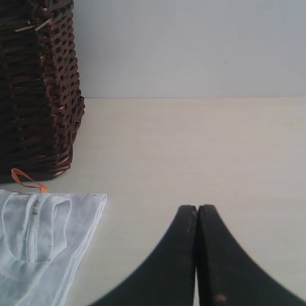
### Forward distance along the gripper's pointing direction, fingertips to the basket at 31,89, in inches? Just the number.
10.6

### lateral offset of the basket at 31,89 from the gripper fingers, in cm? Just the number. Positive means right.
-18.9

